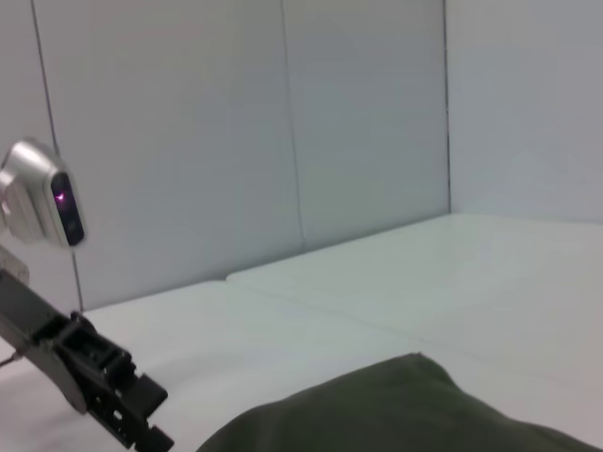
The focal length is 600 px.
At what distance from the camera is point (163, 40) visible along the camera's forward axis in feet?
2.88

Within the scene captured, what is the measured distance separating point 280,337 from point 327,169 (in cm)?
48.5

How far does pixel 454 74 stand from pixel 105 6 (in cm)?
70.5

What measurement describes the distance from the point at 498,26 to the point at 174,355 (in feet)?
2.85

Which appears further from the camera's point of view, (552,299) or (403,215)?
(403,215)

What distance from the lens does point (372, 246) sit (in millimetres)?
1078

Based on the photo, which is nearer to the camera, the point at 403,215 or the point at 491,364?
the point at 491,364

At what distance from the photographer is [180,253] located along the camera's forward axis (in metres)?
0.94

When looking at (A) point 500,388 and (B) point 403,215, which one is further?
(B) point 403,215

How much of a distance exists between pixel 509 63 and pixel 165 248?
2.362 feet

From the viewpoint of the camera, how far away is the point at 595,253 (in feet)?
2.91

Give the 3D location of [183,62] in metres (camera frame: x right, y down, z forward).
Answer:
(-0.175, -0.244, 0.901)

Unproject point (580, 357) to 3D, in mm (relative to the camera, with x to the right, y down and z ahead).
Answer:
(251, 118, 542)

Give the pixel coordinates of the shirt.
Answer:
(407, 417)

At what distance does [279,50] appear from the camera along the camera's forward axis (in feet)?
3.29

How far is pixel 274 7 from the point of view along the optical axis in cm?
98.8

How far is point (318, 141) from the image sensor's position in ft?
3.53

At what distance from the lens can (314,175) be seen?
1081mm

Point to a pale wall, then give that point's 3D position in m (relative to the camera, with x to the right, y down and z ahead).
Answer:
(288, 133), at (-0.022, -0.159, 1.033)
